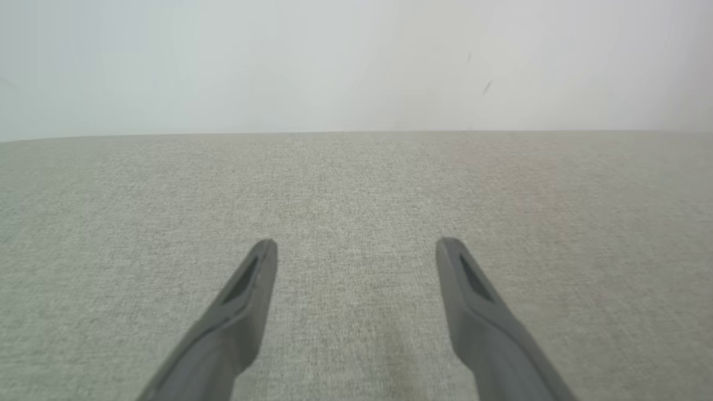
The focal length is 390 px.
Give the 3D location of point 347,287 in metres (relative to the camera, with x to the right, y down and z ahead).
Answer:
(-0.004, 0.038, 0.169)

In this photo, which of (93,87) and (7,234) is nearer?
(7,234)

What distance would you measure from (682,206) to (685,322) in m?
0.120

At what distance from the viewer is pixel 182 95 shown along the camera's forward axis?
18.60 inches

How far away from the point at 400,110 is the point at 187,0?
27.1 centimetres

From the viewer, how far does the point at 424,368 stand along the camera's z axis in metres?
0.137

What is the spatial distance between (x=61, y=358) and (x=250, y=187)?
0.134 metres

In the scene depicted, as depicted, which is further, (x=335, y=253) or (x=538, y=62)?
(x=538, y=62)

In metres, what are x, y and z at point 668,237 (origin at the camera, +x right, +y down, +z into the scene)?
(0.175, 0.020, 0.215)

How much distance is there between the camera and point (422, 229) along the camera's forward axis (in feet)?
0.680

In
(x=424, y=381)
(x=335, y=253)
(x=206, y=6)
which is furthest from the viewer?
(x=206, y=6)

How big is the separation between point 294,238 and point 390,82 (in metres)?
0.354

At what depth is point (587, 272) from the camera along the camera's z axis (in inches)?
7.26

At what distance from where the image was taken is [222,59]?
460mm

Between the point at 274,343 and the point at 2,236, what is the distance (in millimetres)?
167

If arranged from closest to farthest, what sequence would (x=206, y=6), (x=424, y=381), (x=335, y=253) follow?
(x=424, y=381), (x=335, y=253), (x=206, y=6)

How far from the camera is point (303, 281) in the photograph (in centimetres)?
17.2

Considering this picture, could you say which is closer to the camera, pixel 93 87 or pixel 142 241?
pixel 142 241

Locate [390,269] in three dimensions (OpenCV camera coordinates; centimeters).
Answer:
(1.6, 3.2, 18.0)

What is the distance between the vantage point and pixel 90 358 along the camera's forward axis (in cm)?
13.5

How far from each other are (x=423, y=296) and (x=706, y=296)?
0.136 m

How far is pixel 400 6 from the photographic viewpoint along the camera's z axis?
0.461 meters

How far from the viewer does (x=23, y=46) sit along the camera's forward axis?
422 millimetres
